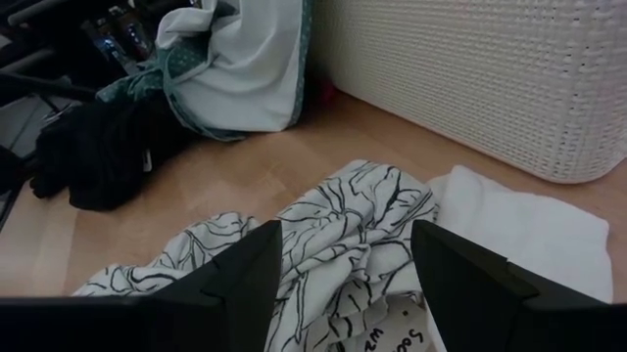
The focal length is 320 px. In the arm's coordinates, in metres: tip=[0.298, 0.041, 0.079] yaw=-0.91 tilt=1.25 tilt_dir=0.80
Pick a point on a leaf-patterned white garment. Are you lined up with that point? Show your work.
Leaf-patterned white garment: pixel (347, 265)
Going straight down, the gripper lands at: (402, 331)
Gap right in the picture: about -0.013 m
Gap up in the picture: about 0.015 m
Picture right, in the arm's axes = (cos(yaw), sin(yaw)) = (cos(-0.91), sin(-0.91)) = (0.614, -0.790)
Picture up, in the arm's axes = (-sin(yaw), cos(yaw)) = (0.790, 0.614)
Move = gap right * picture right + gap up * picture up = -0.013 * (0.614, -0.790) + 0.015 * (0.790, 0.614) = (0.004, 0.019) m
New position = tip + move = (0.298, 0.041) + (0.004, 0.019) = (0.302, 0.060) m
Length of the move = sqrt(0.004^2 + 0.019^2) = 0.019 m
Lined up (within 0.02 m)? 0.019 < 0.02, so yes
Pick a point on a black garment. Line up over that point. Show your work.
Black garment: pixel (94, 143)
Going straight down, the gripper lands at: (402, 331)
Gap right in the picture: about -0.290 m
Gap up in the picture: about 0.225 m
Picture right, in the arm's axes = (cos(yaw), sin(yaw)) = (cos(-0.91), sin(-0.91)) = (0.614, -0.790)
Picture up, in the arm's axes = (-sin(yaw), cos(yaw)) = (0.790, 0.614)
Move = gap right * picture right + gap up * picture up = -0.290 * (0.614, -0.790) + 0.225 * (0.790, 0.614) = (0.000, 0.367) m
New position = tip + move = (0.298, 0.041) + (0.000, 0.367) = (0.298, 0.408) m
Length of the move = sqrt(0.000^2 + 0.367^2) = 0.367 m
Lined up to begin with (within 0.02 m)? 0.367 >= 0.02, so no
